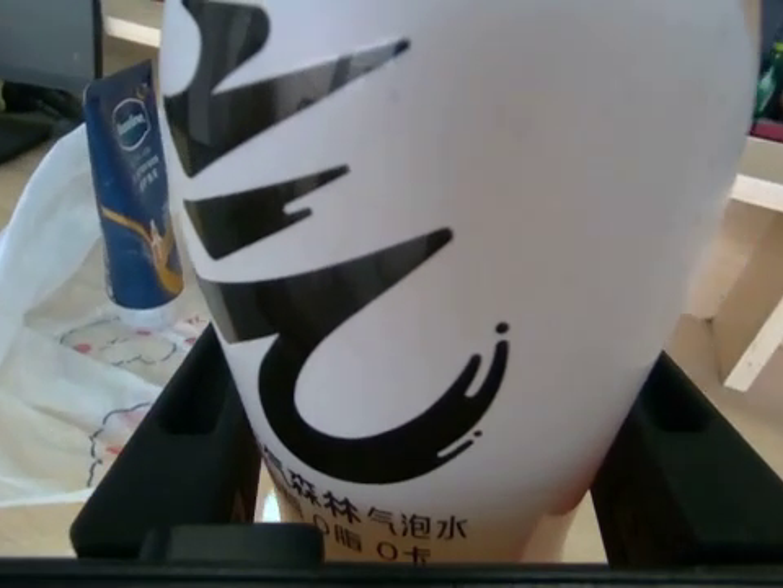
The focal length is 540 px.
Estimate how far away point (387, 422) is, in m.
0.068
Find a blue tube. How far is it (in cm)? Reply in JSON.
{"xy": [144, 268], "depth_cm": 39.3}
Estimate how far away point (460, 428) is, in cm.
6.8
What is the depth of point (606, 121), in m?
0.051
